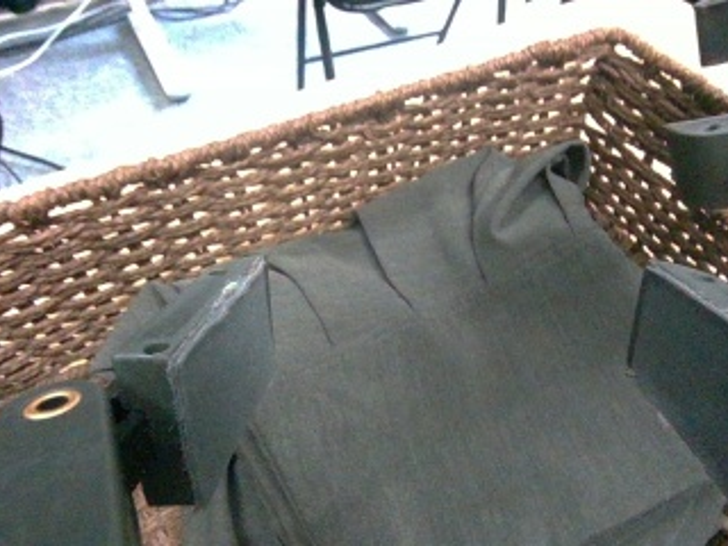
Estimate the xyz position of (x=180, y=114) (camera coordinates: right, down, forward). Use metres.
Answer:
(-0.510, -0.444, 1.433)

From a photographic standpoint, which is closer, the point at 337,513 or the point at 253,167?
the point at 337,513

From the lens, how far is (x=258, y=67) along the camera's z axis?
1.557 meters

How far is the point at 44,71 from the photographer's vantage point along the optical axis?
1580mm

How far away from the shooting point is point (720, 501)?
19.4cm

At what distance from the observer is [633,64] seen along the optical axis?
25.8 centimetres

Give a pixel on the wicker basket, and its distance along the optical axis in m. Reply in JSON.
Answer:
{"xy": [267, 171], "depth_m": 0.233}

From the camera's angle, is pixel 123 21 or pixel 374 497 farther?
pixel 123 21

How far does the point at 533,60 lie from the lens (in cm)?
25.5

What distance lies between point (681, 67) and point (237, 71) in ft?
4.950

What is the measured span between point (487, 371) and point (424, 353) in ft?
0.102

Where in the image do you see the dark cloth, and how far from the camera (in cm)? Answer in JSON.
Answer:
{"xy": [460, 376], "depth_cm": 22.5}

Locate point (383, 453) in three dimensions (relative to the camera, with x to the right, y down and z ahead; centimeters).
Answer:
(0.8, 7.4, 20.3)

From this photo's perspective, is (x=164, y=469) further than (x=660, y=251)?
No

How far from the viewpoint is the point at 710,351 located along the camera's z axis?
0.243 feet

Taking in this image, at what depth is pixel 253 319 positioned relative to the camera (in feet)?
0.302

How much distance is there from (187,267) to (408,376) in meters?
0.123

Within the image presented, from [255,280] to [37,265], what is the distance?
0.546 ft

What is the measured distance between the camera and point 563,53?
259 millimetres
